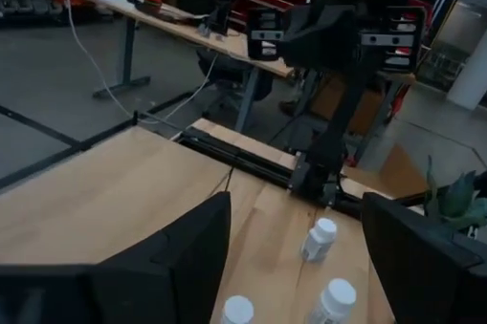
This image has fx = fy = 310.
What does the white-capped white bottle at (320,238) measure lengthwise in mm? 95 millimetres
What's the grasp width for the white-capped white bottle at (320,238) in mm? 47 millimetres
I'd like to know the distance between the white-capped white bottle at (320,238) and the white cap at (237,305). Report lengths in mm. 232 millimetres
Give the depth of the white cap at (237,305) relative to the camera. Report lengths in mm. 401 millimetres
